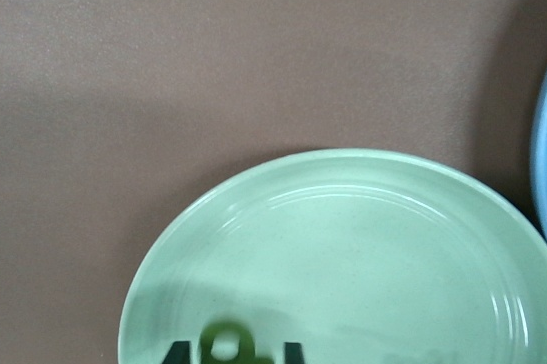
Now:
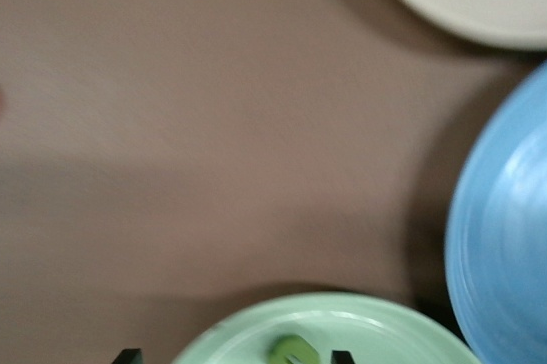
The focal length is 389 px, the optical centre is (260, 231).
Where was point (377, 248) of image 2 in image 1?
[439, 113]
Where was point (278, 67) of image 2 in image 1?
out of view
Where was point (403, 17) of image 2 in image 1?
out of view
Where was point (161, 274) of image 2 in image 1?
[161, 123]
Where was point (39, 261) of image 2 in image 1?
[8, 92]
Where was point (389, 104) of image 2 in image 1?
out of view
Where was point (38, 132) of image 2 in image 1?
out of view
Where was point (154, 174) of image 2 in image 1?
out of view
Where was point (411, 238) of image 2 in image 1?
[485, 103]
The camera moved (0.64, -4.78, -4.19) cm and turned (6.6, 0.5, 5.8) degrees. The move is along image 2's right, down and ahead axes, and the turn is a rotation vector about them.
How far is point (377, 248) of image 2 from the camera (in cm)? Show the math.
Same point in image 1: (439, 113)
Lens distortion: small
With the camera's turn undone = (439, 113) rotated by (-6.6, -0.5, -5.8) degrees = (419, 144)
Disparity in y = 144 - 248 = -104 px
Pixels from centre = 144 - 231 = -87 px
Depth = (focal length * move down - pixels from centre * move ahead) / disparity = (389 * (-4.78) - (-87) * (-4.19)) / (-104) = (-1859.42 - 364.53) / (-104) = -2223.95 / (-104) = 21.4 cm
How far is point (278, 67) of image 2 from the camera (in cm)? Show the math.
Same point in image 1: out of view, so can't triangulate
Estimated depth ≈ 19.9 cm
